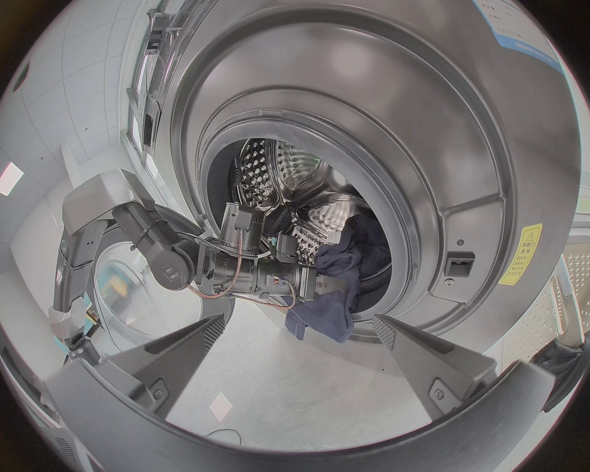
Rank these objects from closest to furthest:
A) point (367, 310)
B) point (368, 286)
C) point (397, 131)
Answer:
point (397, 131) < point (367, 310) < point (368, 286)

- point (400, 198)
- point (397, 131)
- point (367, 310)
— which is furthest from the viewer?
point (367, 310)

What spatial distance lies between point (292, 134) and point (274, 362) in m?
0.662

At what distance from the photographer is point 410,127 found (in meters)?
0.063

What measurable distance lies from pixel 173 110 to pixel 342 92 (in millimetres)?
205

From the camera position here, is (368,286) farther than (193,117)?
Yes

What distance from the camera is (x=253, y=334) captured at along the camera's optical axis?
2.054 feet

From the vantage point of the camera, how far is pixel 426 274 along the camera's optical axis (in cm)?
10.9

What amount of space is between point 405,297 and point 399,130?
149 millimetres

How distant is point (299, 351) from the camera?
1.636 ft

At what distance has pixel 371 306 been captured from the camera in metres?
0.190

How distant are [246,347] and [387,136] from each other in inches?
30.59

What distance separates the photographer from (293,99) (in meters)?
0.085

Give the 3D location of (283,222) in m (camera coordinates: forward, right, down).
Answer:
(0.524, -0.044, -0.044)

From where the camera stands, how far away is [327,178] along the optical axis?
412mm

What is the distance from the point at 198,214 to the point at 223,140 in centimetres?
22.8

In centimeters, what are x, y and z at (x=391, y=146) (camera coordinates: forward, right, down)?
(7.6, 5.4, -5.1)

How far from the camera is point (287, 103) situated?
89 mm

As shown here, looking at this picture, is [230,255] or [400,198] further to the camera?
[230,255]

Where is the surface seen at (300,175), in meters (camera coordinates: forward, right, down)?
(0.469, 0.010, -0.184)

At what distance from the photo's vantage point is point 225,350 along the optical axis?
592 mm

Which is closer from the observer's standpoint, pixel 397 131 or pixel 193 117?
pixel 397 131

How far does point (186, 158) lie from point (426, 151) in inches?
11.02
